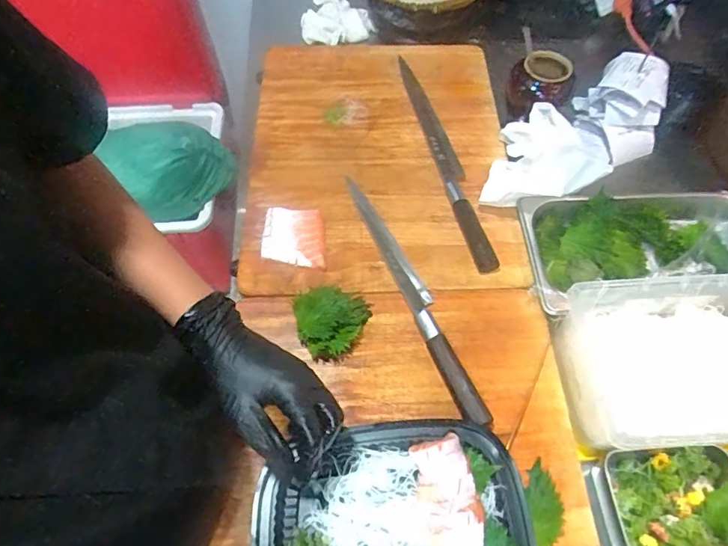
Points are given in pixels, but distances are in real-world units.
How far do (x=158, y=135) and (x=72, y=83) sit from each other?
799 millimetres

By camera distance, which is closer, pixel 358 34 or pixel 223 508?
pixel 223 508

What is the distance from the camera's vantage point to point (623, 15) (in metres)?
0.839

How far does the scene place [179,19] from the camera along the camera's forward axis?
1208 mm

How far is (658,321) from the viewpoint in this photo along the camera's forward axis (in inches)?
21.09

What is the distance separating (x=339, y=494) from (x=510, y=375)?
22.5 cm

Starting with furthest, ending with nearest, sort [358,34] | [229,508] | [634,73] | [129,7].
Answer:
[129,7] → [358,34] → [634,73] → [229,508]

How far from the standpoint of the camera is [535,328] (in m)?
0.550

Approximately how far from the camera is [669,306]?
0.521 metres

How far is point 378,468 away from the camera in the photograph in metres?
0.472

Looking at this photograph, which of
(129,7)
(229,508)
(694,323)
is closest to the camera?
(229,508)

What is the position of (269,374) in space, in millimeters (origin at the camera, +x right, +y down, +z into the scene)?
(-80, 86, 399)

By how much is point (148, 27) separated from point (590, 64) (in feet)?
3.583

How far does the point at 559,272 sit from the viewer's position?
24.83 inches

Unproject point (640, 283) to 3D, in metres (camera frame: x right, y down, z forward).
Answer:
(0.292, 0.012, 0.484)

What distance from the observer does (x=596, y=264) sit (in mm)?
615

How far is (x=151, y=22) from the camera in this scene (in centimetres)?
122.5

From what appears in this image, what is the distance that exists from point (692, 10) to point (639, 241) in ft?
1.743

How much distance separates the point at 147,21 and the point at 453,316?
116.9 centimetres

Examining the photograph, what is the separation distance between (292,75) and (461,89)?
29.2 cm

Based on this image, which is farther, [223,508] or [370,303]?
[370,303]

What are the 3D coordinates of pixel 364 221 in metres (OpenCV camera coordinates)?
(0.001, -0.070, 0.637)
